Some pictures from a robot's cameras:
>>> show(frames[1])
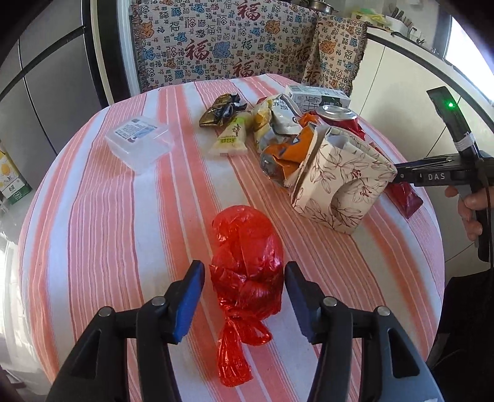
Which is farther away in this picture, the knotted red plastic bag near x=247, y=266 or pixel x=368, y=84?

pixel x=368, y=84

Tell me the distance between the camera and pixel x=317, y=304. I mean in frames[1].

7.4 centimetres

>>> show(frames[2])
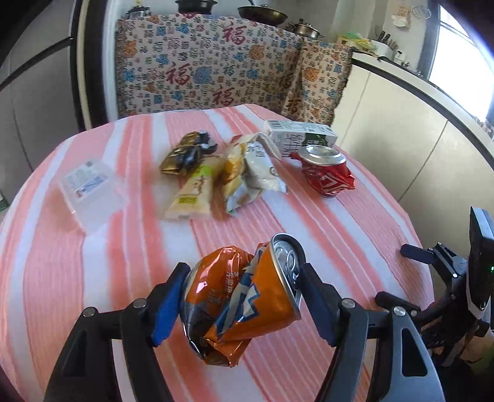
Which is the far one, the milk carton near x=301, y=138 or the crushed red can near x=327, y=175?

the milk carton

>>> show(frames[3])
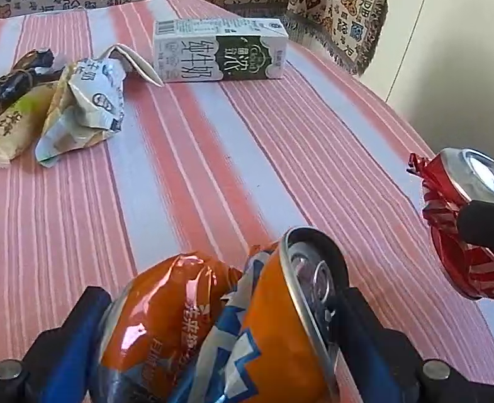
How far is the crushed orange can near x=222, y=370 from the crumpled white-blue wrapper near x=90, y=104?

19.2 centimetres

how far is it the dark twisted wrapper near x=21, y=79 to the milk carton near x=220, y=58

16.9 centimetres

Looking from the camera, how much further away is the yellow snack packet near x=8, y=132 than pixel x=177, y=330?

11.7 centimetres

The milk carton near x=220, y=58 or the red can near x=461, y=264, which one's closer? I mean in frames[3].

the red can

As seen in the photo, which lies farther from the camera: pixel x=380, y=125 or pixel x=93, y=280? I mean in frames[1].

pixel x=380, y=125

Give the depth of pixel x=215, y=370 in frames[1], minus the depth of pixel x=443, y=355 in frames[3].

-8.7 centimetres

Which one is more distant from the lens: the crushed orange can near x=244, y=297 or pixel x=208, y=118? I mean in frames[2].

pixel x=208, y=118

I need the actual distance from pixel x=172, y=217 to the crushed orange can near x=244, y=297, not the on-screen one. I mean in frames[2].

11.2 centimetres

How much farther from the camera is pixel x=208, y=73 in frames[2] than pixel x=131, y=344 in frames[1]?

62.1 centimetres

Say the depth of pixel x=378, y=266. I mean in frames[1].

14.8 centimetres

